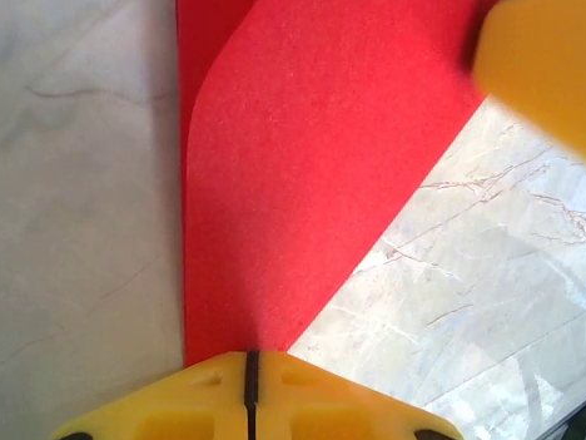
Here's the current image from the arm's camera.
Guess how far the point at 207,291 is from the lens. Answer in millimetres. About 78 mm
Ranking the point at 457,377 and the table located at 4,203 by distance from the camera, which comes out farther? The point at 457,377
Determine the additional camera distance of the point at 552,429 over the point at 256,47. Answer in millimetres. About 225 mm
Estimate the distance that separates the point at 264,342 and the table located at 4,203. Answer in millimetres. About 54 mm
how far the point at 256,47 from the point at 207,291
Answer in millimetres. About 38 mm
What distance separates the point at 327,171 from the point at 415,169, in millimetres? About 23 mm
